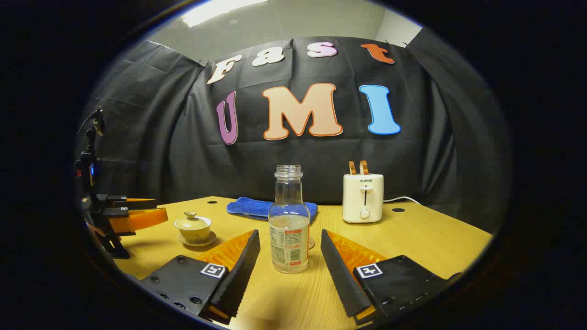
From the lens, the spot at pixel x=377, y=176 is about thirty-seven centimetres away.
Looking through the camera, the bottle @ x=289, y=224 is about seventeen centimetres away.
Seen from the camera, the spot at pixel x=316, y=254 lies at a depth of twenty-five centimetres.
Along the camera's viewing axis, the spot at pixel x=317, y=101 is sixty-one centimetres out.
